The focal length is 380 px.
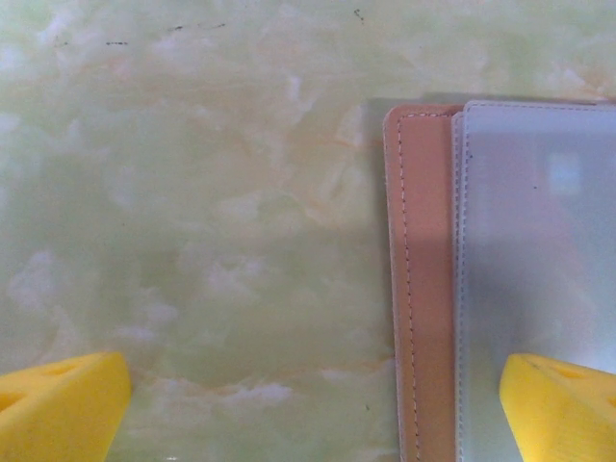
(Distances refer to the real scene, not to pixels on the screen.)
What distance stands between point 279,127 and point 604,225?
9.0cm

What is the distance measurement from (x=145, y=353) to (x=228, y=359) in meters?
0.021

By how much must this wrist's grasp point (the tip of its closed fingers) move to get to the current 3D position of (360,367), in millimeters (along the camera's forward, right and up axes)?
(3, 13, -6)

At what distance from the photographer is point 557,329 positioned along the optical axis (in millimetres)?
97

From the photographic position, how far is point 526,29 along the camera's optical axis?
11.0 centimetres

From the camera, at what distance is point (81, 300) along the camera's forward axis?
0.096m

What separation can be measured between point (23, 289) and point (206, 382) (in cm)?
5.2

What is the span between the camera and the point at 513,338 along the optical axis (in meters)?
0.097

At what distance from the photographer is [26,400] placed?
6.6 centimetres

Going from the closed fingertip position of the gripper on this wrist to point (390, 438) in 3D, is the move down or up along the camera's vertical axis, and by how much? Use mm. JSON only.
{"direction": "down", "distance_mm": 24}

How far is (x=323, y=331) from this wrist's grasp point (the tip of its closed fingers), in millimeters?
6

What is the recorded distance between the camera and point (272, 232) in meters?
0.100

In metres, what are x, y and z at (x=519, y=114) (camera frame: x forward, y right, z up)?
(0.098, 0.055, 0.031)

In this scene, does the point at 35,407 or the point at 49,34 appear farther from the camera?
the point at 49,34

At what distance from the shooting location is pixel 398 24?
0.353 feet

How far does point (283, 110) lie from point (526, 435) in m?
0.099

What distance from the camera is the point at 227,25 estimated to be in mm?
105

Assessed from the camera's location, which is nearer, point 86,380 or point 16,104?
point 86,380

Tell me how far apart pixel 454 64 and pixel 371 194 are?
4.6 centimetres

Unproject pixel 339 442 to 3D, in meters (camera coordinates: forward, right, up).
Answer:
(0.097, 0.008, -0.054)

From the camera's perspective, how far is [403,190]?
3.87 inches

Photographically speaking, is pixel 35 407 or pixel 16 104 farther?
pixel 16 104

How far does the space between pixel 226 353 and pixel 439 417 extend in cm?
5.7

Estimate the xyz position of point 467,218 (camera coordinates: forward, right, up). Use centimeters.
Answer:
(9.7, 4.1, 0.3)

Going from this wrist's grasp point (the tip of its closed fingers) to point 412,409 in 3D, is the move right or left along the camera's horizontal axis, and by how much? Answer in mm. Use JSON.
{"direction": "right", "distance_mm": 26}
